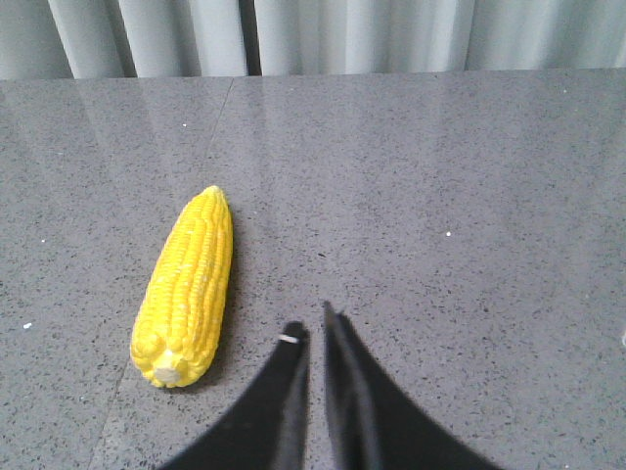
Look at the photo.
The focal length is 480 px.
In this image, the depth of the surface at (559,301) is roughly 337 millimeters.
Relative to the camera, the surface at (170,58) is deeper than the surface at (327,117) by 108 millimeters.
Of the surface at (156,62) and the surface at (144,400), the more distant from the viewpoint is the surface at (156,62).
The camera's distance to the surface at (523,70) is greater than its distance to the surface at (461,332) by 328 millimeters.
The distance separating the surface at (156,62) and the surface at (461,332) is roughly 549 millimeters.
